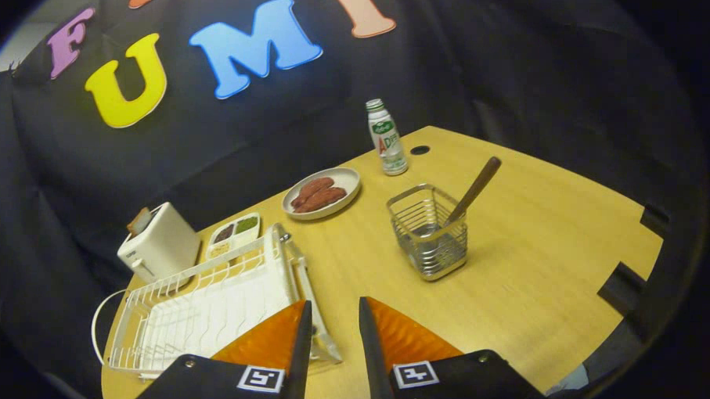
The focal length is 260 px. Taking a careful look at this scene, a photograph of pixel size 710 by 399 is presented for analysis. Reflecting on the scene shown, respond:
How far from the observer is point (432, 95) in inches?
32.72

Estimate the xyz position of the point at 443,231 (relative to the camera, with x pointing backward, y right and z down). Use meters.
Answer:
(-0.272, 0.099, 0.041)

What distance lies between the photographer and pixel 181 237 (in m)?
0.522

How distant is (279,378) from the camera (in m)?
0.061

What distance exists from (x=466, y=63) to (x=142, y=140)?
1159mm

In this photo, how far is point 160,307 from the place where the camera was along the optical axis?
38.8cm

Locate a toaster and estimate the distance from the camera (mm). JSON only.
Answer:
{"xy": [160, 242], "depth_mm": 426}

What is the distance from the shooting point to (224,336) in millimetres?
303

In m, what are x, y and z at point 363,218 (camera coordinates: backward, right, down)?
(-0.500, 0.017, 0.043)

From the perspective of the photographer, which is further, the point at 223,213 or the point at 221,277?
the point at 223,213

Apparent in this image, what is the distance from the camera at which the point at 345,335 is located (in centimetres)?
27.2

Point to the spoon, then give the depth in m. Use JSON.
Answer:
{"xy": [475, 189], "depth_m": 0.235}

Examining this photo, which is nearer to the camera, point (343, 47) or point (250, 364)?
point (250, 364)

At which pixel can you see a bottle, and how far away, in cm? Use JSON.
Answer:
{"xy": [387, 138], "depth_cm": 54.9}

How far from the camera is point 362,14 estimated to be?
0.633 metres

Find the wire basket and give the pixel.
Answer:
[428,230]

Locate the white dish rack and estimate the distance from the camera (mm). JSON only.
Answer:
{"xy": [201, 308], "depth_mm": 372}

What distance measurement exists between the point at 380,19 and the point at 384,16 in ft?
0.088

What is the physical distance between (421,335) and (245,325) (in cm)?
32.9

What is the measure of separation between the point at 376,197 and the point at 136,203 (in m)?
0.788

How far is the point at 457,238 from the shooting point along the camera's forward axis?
0.949 ft

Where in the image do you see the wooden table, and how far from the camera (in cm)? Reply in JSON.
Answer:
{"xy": [530, 277], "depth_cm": 24.6}

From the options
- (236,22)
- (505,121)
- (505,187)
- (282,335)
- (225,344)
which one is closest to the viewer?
(282,335)
